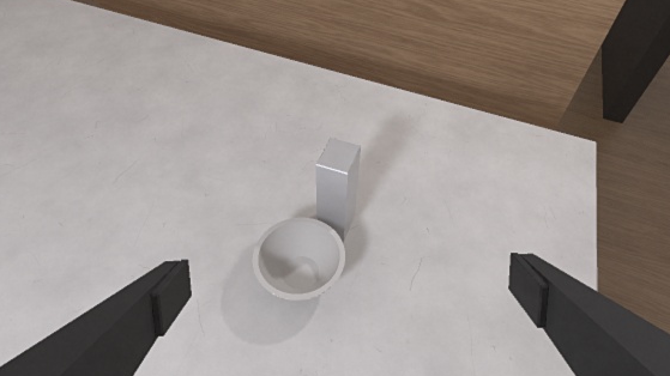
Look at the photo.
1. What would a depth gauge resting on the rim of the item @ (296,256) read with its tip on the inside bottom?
approx. 3.2 cm
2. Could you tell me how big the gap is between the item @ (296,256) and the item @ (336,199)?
approx. 0.7 cm
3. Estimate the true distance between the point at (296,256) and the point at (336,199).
approx. 7.9 cm
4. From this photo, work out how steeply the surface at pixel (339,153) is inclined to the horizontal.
approx. 0°
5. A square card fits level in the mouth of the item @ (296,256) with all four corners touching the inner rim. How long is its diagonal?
approx. 7.4 cm
